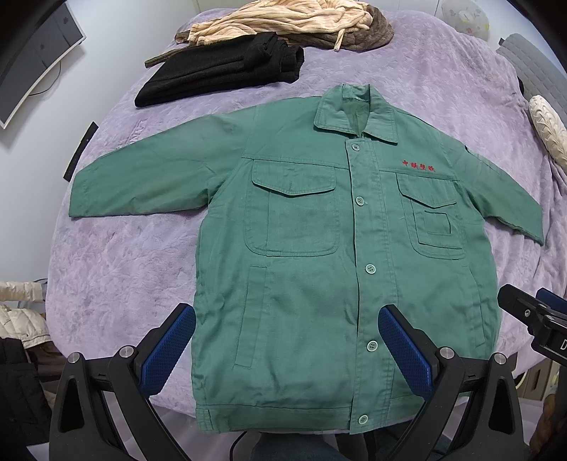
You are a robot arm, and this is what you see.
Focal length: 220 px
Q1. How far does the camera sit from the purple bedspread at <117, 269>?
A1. approximately 26.2 cm

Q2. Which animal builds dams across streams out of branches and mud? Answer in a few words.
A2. The beaver

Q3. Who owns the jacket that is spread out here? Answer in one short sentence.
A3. The photo can't tell me who owns it.

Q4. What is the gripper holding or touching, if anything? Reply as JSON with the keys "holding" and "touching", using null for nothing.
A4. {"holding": null, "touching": null}

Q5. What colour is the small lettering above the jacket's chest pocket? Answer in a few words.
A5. Red

